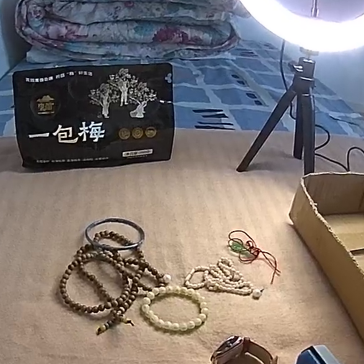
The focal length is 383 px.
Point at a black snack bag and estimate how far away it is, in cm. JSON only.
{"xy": [94, 118], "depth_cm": 54.3}
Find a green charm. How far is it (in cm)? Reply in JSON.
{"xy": [246, 245], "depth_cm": 43.9}
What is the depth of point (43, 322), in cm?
35.7
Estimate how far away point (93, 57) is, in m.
1.125
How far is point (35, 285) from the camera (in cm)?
39.4
